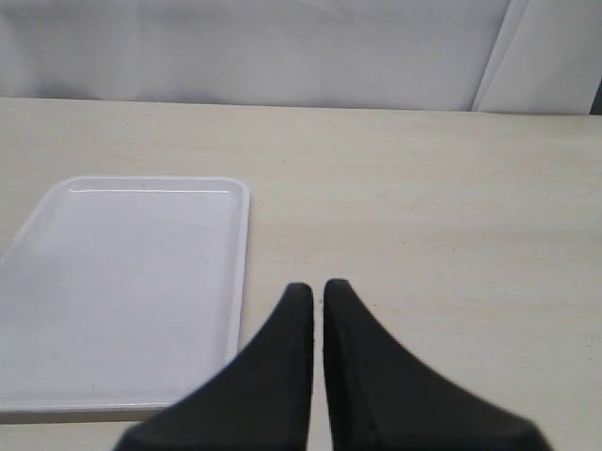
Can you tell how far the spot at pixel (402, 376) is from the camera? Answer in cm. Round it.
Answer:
around 7 centimeters
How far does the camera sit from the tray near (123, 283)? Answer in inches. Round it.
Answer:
around 15 inches
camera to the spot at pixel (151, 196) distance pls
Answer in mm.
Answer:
around 492 millimeters
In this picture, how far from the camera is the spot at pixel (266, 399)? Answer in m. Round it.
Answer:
around 0.06 meters
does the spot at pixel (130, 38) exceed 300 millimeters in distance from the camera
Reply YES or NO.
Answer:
YES
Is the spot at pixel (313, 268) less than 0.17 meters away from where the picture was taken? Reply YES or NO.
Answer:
NO
